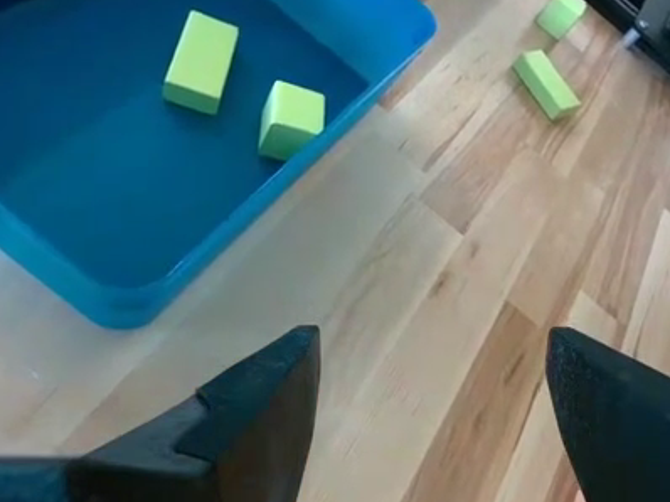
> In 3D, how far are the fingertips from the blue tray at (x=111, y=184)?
22.6 centimetres
